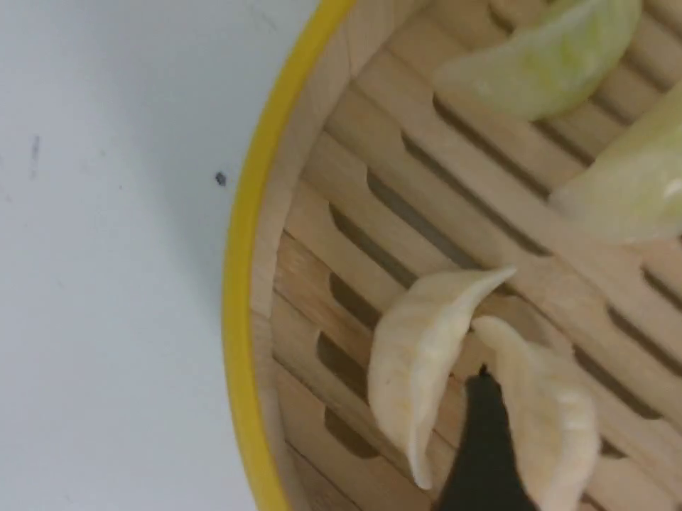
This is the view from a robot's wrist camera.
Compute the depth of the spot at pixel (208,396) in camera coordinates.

Roughly 0.213 metres.

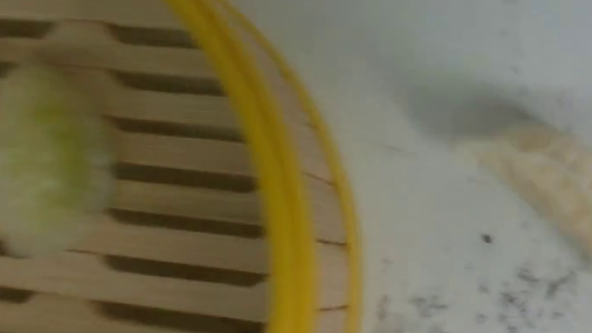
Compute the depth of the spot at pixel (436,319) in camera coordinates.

Roughly 0.240 metres.

